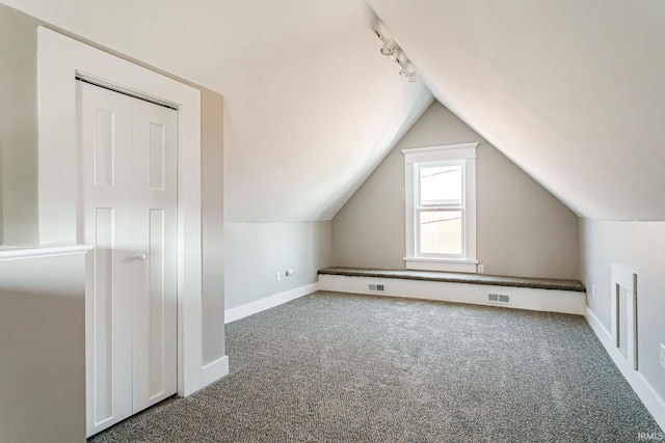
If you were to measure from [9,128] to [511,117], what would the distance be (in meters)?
2.55

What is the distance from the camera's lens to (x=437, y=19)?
5.43 ft

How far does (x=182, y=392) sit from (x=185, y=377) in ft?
0.30

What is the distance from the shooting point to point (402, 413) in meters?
1.94

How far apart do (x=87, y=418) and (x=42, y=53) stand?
168cm

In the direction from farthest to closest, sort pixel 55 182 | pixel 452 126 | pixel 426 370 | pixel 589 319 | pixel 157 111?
pixel 452 126 > pixel 589 319 > pixel 426 370 > pixel 157 111 > pixel 55 182

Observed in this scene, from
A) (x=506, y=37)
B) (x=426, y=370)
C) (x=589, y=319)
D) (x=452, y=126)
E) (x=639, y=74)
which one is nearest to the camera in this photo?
(x=639, y=74)

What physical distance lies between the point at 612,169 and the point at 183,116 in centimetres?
228

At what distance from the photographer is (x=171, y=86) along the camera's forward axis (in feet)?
6.89

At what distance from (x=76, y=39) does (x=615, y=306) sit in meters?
3.72

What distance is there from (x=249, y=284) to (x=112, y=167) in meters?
2.45

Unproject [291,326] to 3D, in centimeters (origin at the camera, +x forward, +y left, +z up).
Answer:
(357, 41, -105)

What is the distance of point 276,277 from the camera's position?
14.9 feet

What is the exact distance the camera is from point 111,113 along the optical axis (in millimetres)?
1843

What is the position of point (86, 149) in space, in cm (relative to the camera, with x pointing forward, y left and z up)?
(173, 118, 35)

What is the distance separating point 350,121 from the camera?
381cm

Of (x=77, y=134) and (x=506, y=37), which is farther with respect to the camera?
(x=77, y=134)

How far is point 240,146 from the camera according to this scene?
9.73ft

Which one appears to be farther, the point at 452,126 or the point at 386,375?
the point at 452,126

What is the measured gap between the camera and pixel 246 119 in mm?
2775

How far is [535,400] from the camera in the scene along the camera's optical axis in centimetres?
205

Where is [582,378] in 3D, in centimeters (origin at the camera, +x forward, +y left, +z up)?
(235, -164, -103)

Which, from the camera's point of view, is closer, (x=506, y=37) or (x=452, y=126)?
(x=506, y=37)
